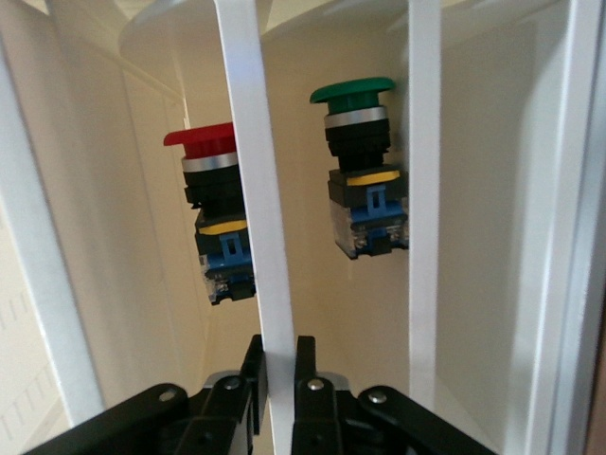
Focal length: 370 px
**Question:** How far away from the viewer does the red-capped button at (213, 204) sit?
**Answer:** Roughly 158 mm from the viewpoint.

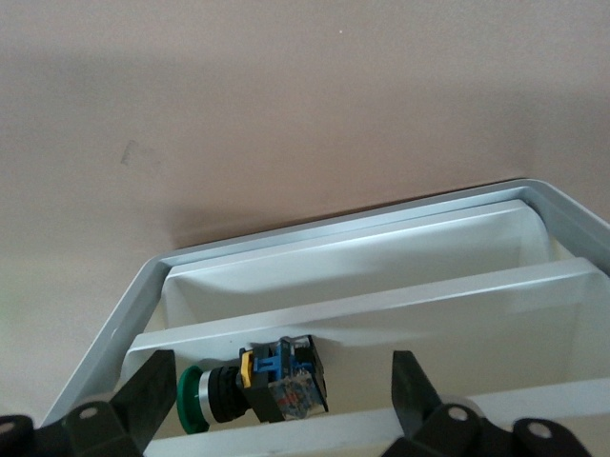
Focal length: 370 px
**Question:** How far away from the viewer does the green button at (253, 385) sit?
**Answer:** Roughly 191 mm from the viewpoint.

